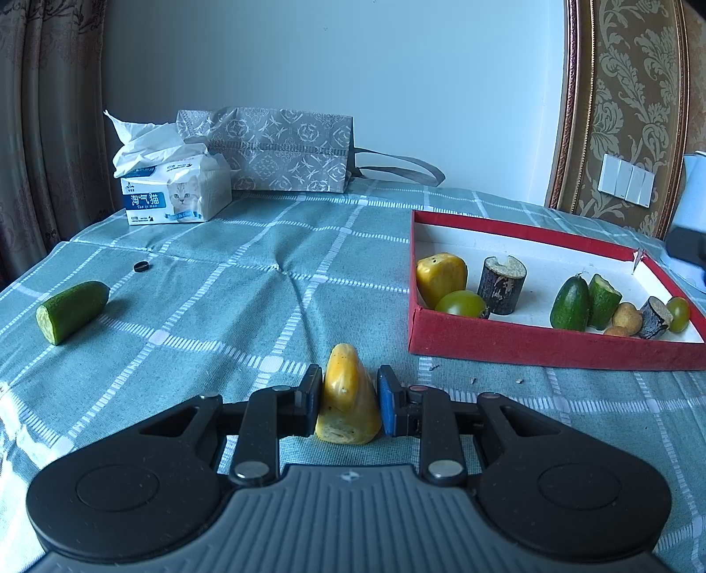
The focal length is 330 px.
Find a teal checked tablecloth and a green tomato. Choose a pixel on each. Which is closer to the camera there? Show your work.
Teal checked tablecloth: at (246, 300), depth ≈ 24.0 cm
Green tomato: at (460, 303), depth ≈ 19.2 cm
Comparison: 19.2 < 24.0
Answer: green tomato
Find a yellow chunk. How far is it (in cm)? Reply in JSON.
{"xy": [441, 275], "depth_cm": 21.9}
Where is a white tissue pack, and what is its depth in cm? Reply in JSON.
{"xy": [176, 192], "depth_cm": 34.8}
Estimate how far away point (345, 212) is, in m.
0.41
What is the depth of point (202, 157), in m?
0.35
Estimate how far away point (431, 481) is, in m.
0.06
